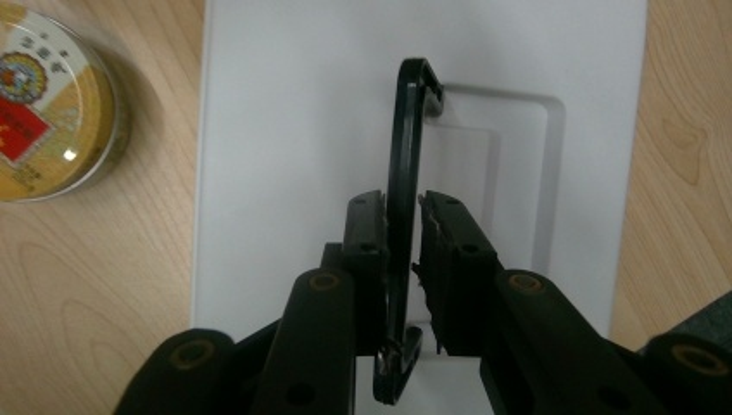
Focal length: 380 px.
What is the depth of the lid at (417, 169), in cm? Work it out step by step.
Actual size: about 17.2 cm
Opposite edges: (199, 169), (627, 169)
Apparent size = 627 - 199 = 428 px
Distance from the camera = focal length * actual size / apparent size = 380 * 17.2 / 428 = 15.3 cm
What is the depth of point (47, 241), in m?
0.158
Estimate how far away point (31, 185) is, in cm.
13.5
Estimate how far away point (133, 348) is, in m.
0.166
